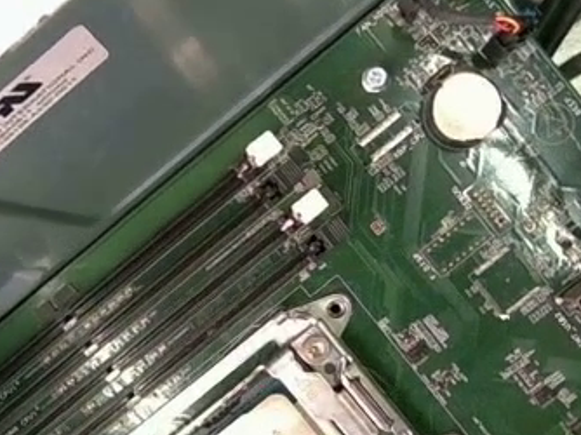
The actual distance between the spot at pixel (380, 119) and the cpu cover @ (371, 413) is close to 3.5 inches.
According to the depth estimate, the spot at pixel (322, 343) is 8.0 inches from the camera.
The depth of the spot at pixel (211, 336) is 8.2 inches.
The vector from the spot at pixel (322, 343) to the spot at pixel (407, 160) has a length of 2.4 inches.
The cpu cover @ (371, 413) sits 8.0 inches from the camera.
